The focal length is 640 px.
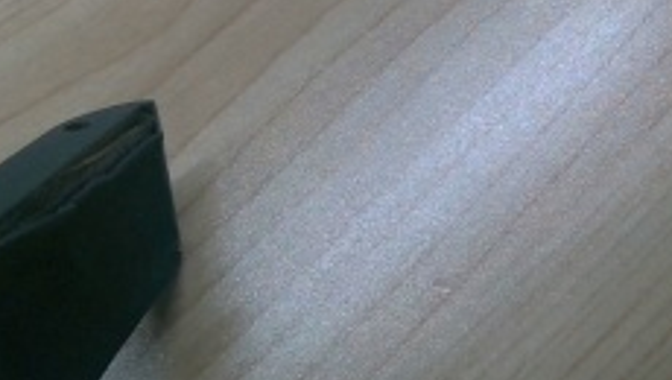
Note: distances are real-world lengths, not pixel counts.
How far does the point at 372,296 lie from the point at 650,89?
58 millimetres

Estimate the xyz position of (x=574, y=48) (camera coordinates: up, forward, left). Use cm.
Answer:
(2.5, 10.5, -4.2)

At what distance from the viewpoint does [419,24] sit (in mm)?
110

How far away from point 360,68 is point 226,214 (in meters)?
0.033

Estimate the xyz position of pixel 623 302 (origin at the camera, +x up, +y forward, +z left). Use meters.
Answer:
(-0.017, 0.091, -0.043)

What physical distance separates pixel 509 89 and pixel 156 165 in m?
0.057

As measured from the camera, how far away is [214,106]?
0.361 ft

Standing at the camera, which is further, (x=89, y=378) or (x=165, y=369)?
(x=165, y=369)

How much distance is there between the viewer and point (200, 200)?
0.345 ft

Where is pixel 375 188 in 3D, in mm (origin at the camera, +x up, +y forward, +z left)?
(0, 102, -7)

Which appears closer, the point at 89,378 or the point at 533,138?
the point at 89,378

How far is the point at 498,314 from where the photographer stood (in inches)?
3.67

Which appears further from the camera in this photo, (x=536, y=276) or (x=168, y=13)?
(x=168, y=13)

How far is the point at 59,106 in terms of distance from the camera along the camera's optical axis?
0.114 meters

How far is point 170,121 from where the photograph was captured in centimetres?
11.0

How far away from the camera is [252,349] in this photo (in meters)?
0.097

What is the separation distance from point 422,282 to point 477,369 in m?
0.015

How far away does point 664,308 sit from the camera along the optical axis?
90 millimetres

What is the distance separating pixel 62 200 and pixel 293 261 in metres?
0.038

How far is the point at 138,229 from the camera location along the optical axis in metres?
0.081

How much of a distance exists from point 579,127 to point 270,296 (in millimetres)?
56
